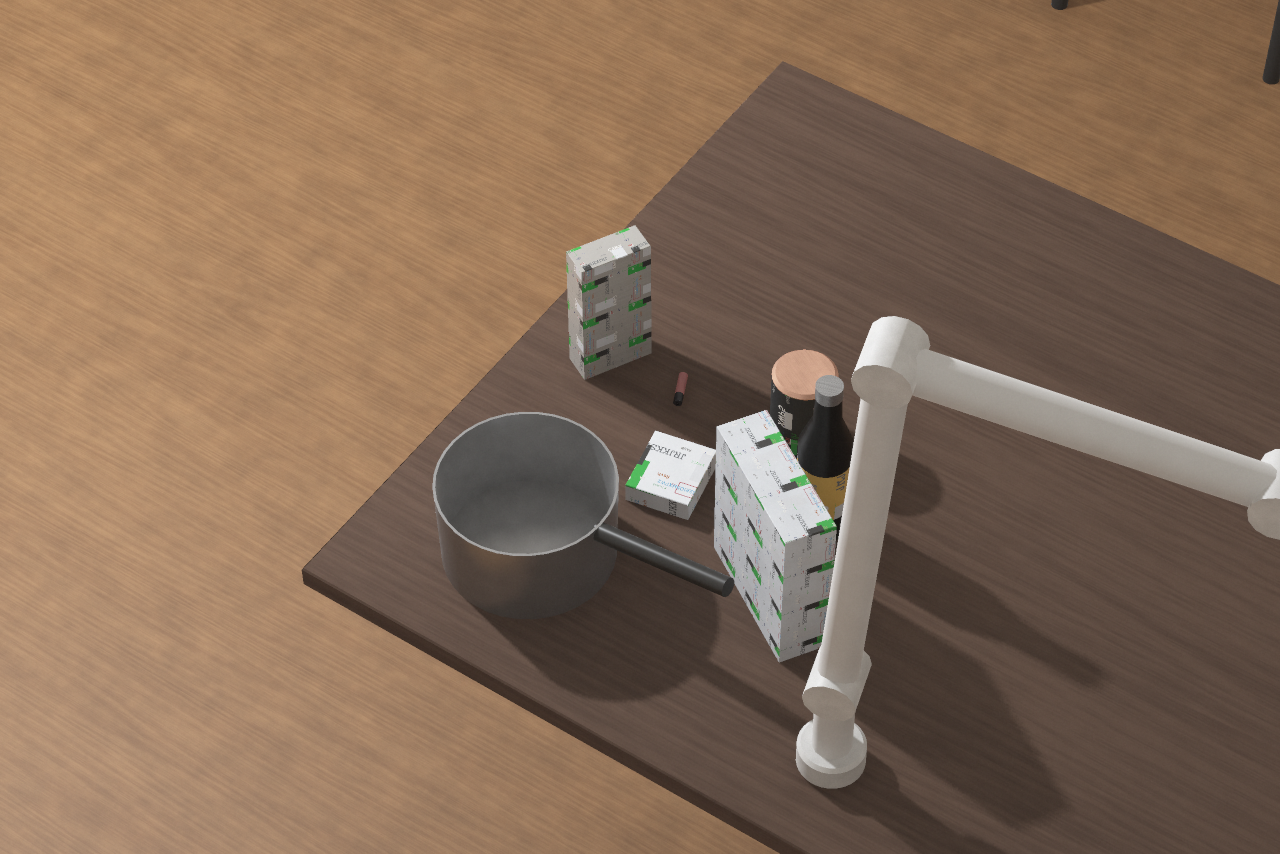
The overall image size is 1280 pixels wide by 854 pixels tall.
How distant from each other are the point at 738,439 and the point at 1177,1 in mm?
2223

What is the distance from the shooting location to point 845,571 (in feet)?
9.266

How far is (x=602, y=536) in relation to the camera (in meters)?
3.156

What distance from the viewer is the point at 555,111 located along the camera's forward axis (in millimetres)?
4889

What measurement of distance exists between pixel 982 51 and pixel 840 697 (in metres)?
2.236

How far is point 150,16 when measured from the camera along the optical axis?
5043mm

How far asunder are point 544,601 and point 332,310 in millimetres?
1496

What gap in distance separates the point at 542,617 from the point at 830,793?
1.237 feet

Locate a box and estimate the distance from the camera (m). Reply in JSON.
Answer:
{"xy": [671, 475], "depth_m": 3.320}

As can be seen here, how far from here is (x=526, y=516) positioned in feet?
10.867

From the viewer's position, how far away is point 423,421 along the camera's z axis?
175.54 inches

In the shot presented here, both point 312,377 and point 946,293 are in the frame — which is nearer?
point 946,293

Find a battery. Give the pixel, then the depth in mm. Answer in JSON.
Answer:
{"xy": [680, 389], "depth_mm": 3424}

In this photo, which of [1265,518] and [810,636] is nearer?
[1265,518]

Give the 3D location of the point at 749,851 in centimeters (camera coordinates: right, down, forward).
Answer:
(14.6, 56.4, 397.0)

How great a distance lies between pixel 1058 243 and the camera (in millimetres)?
3585

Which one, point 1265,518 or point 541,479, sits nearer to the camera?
point 1265,518

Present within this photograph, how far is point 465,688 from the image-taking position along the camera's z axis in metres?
4.143

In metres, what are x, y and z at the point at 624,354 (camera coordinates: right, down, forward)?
(-0.018, -0.084, 3.450)
